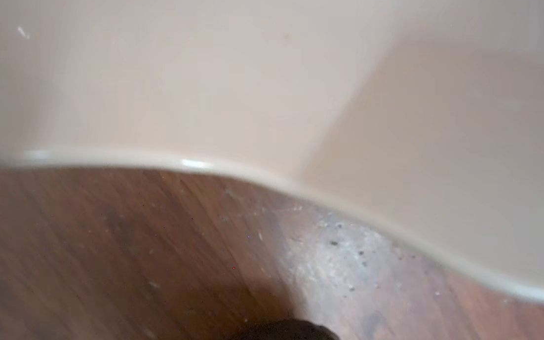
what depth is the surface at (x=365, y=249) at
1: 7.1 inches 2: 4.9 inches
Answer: 2
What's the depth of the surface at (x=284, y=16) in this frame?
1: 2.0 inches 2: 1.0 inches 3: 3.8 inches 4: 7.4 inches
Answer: 3
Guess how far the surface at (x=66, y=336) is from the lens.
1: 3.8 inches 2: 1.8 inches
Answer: 1
